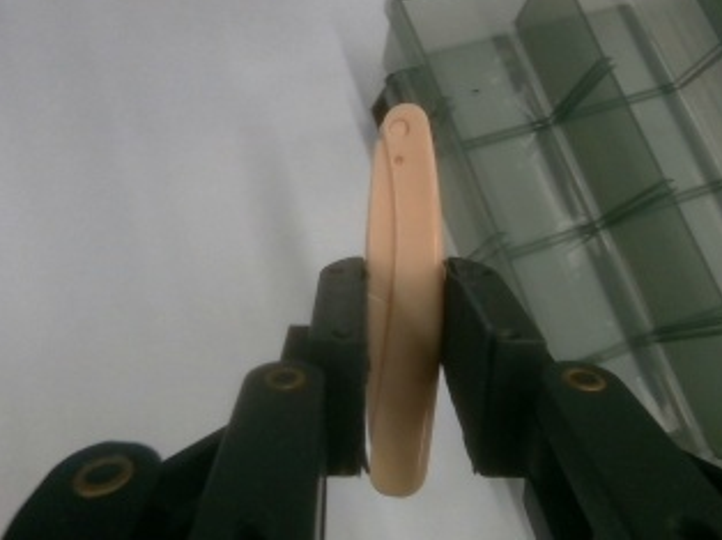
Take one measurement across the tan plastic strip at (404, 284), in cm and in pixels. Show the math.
Real span ≈ 7.0 cm
Edges: (404, 104), (404, 495)
Apparent span = 495 - 104 = 391 px
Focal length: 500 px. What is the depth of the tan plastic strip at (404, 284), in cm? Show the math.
Distance from the camera = focal length × real span / apparent span = 500 × 7.0 / 391 = 9.0 cm
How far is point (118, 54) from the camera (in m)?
0.200
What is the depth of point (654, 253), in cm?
18.1
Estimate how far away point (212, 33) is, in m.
0.207
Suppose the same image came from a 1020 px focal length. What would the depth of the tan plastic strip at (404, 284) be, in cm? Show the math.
Distance from the camera = focal length × real span / apparent span = 1020 × 7.0 / 391 = 18.3 cm
